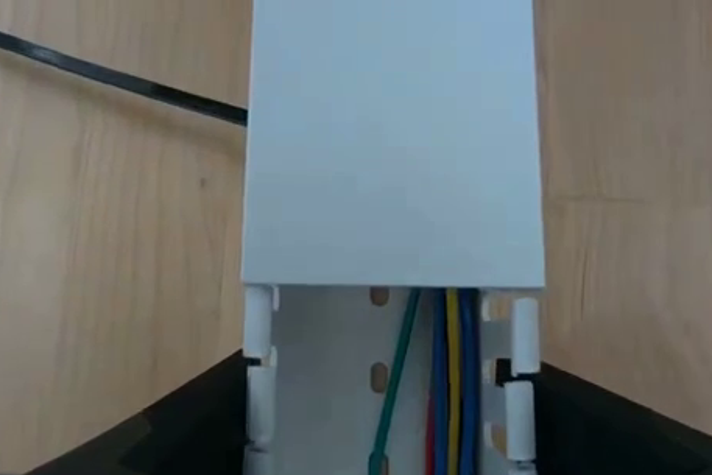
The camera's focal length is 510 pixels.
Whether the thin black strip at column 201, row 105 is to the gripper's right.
no
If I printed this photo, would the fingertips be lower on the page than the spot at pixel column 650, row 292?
yes
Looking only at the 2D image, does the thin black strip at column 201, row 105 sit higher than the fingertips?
yes
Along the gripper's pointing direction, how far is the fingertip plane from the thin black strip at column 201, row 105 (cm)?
~4.9 cm
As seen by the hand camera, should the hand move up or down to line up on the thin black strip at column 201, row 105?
up
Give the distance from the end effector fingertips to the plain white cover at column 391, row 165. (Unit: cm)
~4.5 cm
